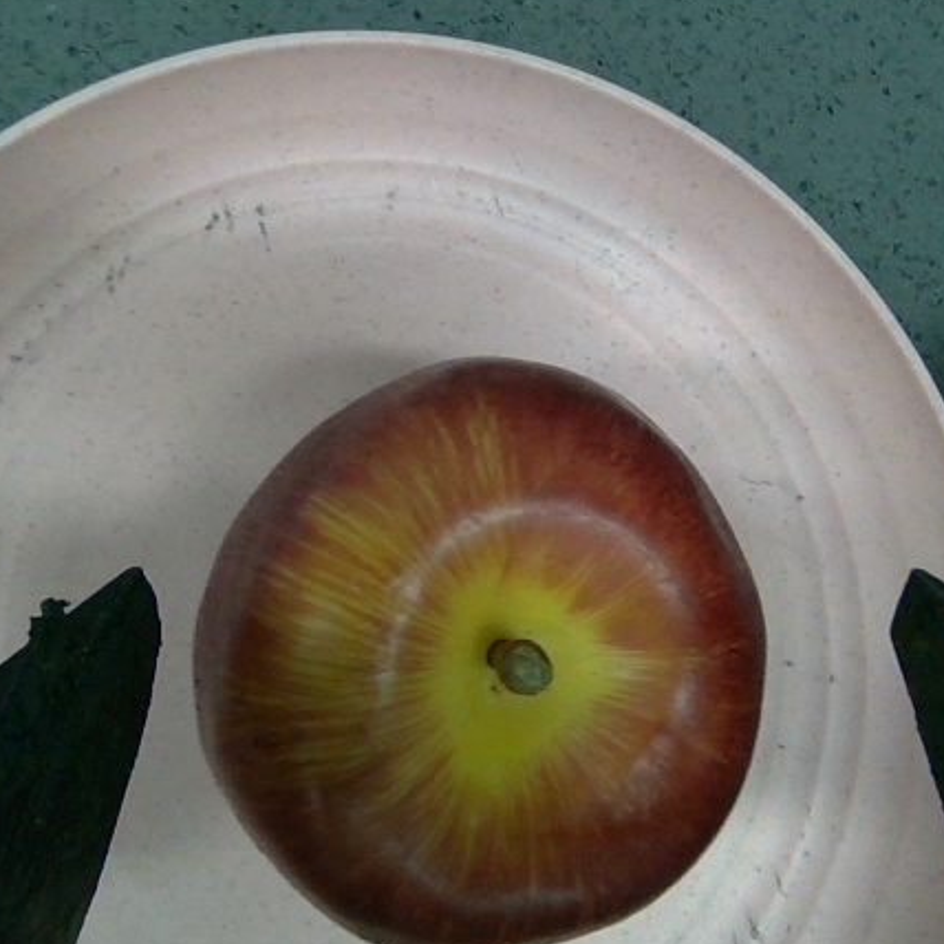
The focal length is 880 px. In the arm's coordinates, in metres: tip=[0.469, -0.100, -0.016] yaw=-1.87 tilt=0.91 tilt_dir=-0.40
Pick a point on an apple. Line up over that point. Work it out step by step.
Apple: pixel (481, 770)
Where the gripper would land: (522, 601)
Offset right in the picture ≈ -0.004 m
Offset up in the picture ≈ -0.019 m
Picture right, in the arm's axes = (cos(yaw), sin(yaw)) = (cos(-1.87), sin(-1.87)) = (-0.295, -0.956)
Picture up, in the arm's axes = (-sin(yaw), cos(yaw)) = (0.956, -0.295)
Move = offset right × picture right + offset up × picture up = -0.004 × (-0.295, -0.956) + (-0.019) × (0.956, -0.295) = (-0.017, 0.009) m
Goal = tip + move = (0.469, -0.100) + (-0.017, 0.009) = (0.452, -0.091) m
Distance to move = √((-0.017)² + 0.009²) = 0.019 m
Already lined up (within 0.02 m)? 0.019 < 0.02, so yes
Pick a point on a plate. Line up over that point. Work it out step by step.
Plate: pixel (391, 228)
Where the gripper would land: (522, 601)
Offset right in the picture ≈ -0.013 m
Offset up in the picture ≈ 0.085 m
Picture right, in the arm's axes = (cos(yaw), sin(yaw)) = (cos(-1.87), sin(-1.87)) = (-0.295, -0.956)
Picture up, in the arm's axes = (-sin(yaw), cos(yaw)) = (0.956, -0.295)
Move = offset right × picture right + offset up × picture up = -0.013 × (-0.295, -0.956) + 0.085 × (0.956, -0.295) = (0.085, -0.013) m
Goal = tip + move = (0.469, -0.100) + (0.085, -0.013) = (0.554, -0.113) m
Distance to move = √(0.085² + (-0.013)²) = 0.086 m
Already lined up (within 0.02 m)? 0.086 ≥ 0.02, so no
